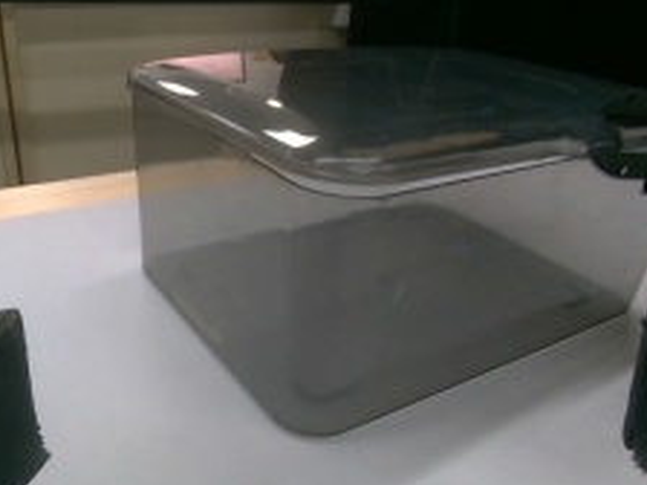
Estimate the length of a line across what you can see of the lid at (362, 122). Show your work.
Real size: about 16.1 cm
Endpoints: (203, 122), (605, 122)
Size in pixels = 605 - 203 = 402 px
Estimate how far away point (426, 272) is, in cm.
21.5
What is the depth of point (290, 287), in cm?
21.3
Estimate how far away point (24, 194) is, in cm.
46.7
